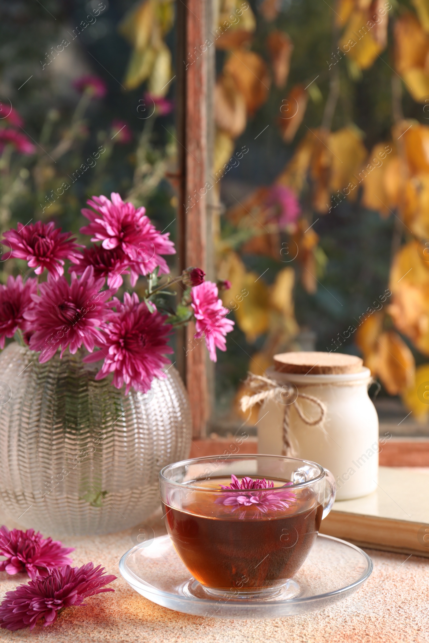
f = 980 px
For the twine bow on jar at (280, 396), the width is 63 mm.
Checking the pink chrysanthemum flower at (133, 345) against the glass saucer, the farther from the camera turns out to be the pink chrysanthemum flower.
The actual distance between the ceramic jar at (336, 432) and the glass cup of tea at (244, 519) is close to 157 mm.
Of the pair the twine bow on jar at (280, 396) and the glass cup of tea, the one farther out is the twine bow on jar.
